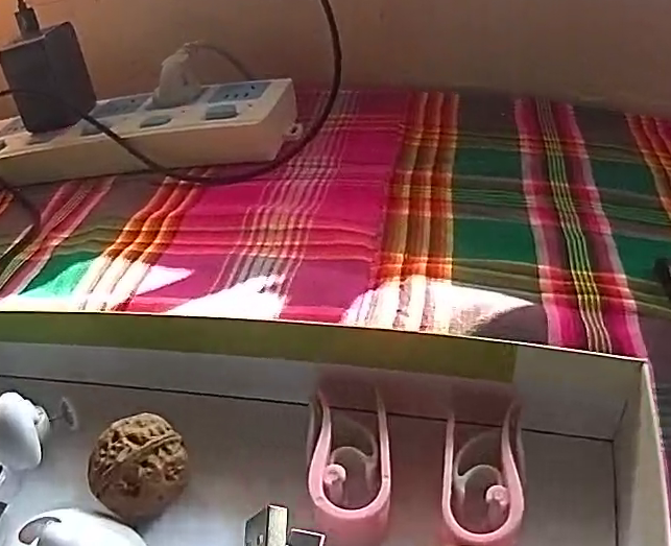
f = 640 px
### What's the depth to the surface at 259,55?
It's about 44.7cm away.

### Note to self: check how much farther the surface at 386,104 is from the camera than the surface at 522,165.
7.6cm more distance.

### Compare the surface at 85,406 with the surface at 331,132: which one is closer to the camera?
The surface at 85,406.

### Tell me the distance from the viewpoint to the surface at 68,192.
36.4cm from the camera.

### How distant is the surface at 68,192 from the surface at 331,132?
Roughly 16.1cm.

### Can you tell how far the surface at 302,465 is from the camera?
It's about 18.3cm away.

